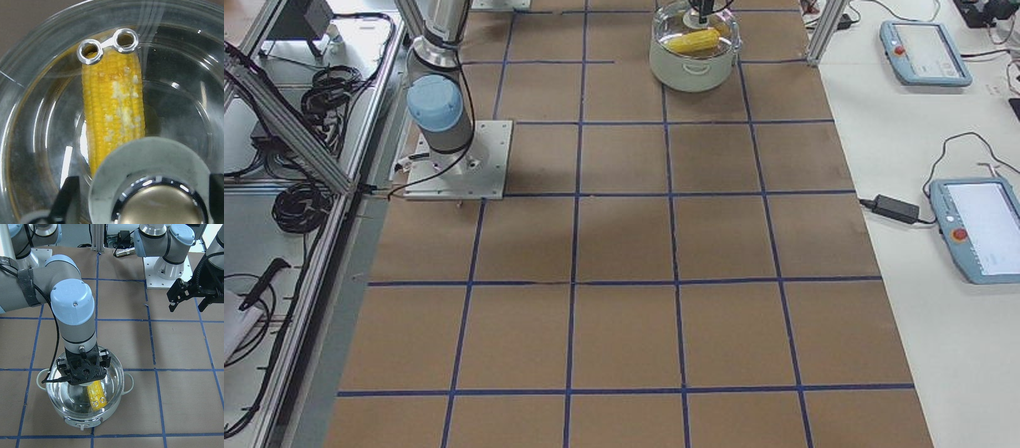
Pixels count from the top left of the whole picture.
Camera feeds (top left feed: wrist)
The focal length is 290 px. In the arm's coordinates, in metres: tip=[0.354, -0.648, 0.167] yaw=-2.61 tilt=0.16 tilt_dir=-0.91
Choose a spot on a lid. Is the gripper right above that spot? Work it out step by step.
Lid: at (221, 95)
Spot straight below the gripper: (143, 187)
Gap right in the image: about 0.075 m
Gap up in the image: about 0.049 m
Image right, in the arm's axes = (cos(yaw), sin(yaw)) = (cos(-2.61), sin(-2.61)) = (-0.862, -0.507)
Image up, in the arm's axes = (-sin(yaw), cos(yaw)) = (0.507, -0.862)
Move = gap right * image right + gap up * image up = 0.075 * (-0.862, -0.507) + 0.049 * (0.507, -0.862) = (-0.040, -0.080) m
Target = tip + move = (0.354, -0.648) + (-0.040, -0.080) = (0.314, -0.728) m
Distance to move = sqrt((-0.040)^2 + (-0.080)^2) = 0.089 m
Lined up (within 0.02 m)? 0.089 >= 0.02, so no
